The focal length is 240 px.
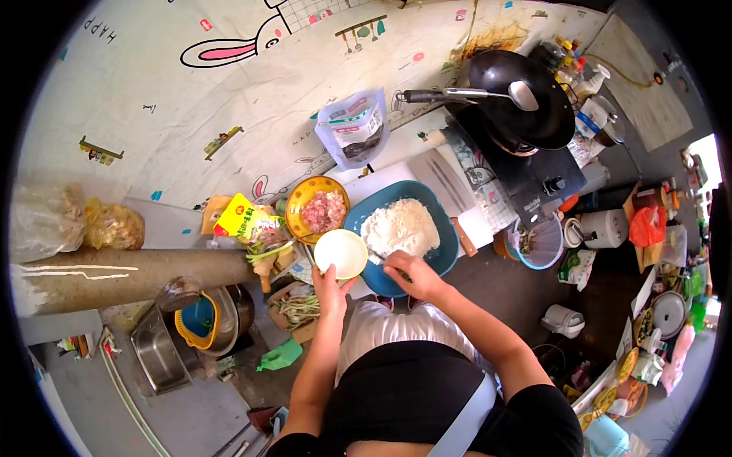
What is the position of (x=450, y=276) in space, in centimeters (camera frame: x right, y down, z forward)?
(47.9, 20.8, 131.7)

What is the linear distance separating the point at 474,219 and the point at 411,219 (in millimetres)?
182

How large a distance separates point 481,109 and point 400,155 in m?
0.286

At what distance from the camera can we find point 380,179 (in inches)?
25.71

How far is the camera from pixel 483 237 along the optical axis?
60.5 centimetres

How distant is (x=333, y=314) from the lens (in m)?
0.424

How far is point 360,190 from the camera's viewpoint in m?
0.653

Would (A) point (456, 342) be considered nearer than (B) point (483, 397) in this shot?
No

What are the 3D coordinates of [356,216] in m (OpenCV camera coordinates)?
(-0.033, -0.064, 0.611)

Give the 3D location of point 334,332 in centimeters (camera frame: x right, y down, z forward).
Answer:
(-6.5, 17.1, 41.5)

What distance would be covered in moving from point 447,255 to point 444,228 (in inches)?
2.64

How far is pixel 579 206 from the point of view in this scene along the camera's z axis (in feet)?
3.354

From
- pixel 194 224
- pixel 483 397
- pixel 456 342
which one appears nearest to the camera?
pixel 483 397

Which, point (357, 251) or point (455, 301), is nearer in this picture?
point (455, 301)

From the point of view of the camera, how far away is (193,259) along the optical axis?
0.417 metres

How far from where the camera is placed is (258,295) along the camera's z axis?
1.140 metres

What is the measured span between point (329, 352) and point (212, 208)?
17.73 inches

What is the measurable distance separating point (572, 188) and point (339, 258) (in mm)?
707

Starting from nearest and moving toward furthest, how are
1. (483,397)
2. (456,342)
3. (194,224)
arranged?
(483,397)
(456,342)
(194,224)

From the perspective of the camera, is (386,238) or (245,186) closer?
(245,186)

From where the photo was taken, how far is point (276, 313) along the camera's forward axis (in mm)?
1203

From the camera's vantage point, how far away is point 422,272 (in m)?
0.435

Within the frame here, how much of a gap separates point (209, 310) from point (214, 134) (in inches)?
32.96
